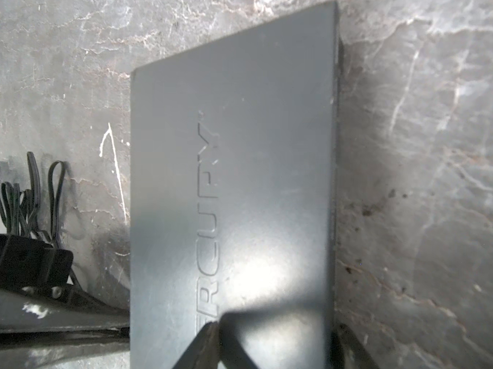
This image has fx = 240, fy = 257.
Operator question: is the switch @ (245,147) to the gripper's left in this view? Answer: Yes.
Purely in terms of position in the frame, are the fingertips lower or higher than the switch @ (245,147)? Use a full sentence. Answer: The fingertips are lower in the frame.
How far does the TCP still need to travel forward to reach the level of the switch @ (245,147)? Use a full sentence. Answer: Depth-wise, along the approach, the switch @ (245,147) lies in front of the fingers by 2.6 centimeters.
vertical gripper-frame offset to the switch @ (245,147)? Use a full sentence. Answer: The up/down move of the end effector in its own frame that lines it up with the switch @ (245,147) is 6.2 centimeters up.
